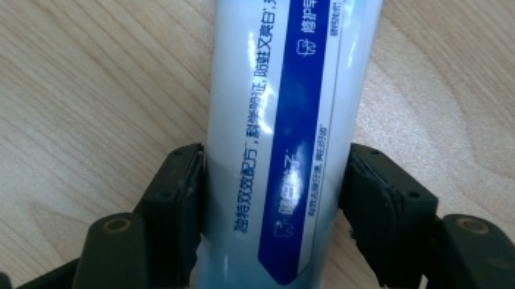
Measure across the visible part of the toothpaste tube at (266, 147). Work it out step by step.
Real span ≈ 3.6 cm
Endpoints: (207, 143), (347, 153)
Apparent span = √((347 - 207)² + (153 - 143)²) = 140 px
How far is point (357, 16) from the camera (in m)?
0.07
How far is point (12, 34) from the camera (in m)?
0.11
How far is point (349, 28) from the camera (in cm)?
7.5
